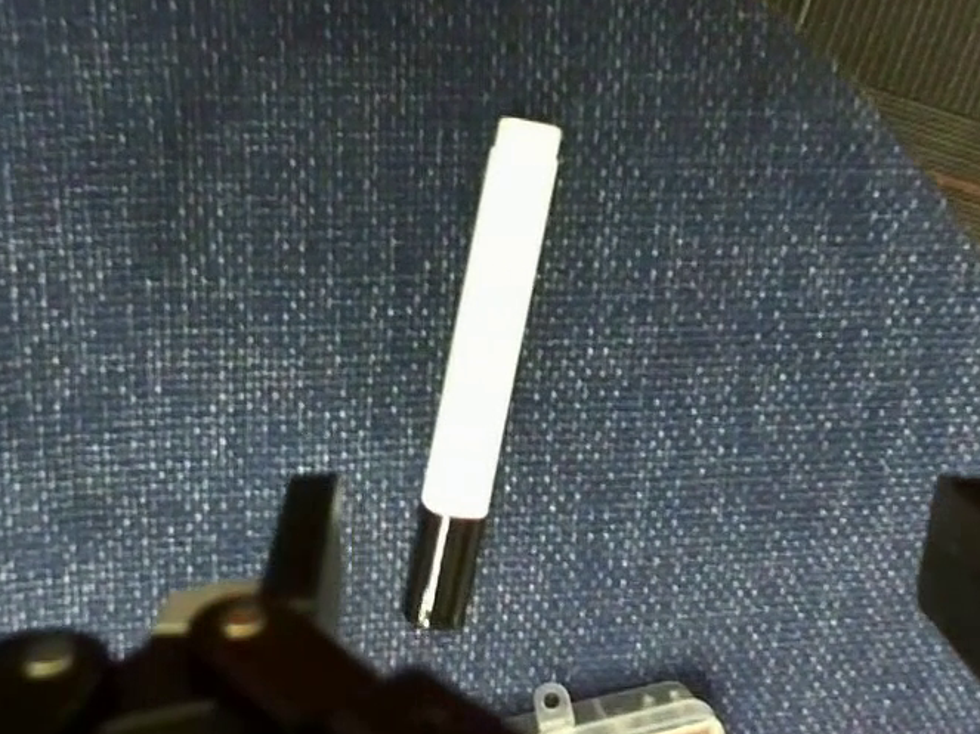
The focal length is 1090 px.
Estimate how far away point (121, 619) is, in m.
0.298
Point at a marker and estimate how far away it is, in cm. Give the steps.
Location: (518, 177)
Edge pixels: (429, 627), (530, 122)
Span in the image = sqrt((530 - 429)^2 + (627 - 122)^2) = 515 px
Real span: about 13.5 cm
Distance from the camera = focal length * real span / span in the image = 1090 * 13.5 / 515 = 28.6 cm
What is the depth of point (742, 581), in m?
0.322
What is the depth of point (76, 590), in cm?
29.4
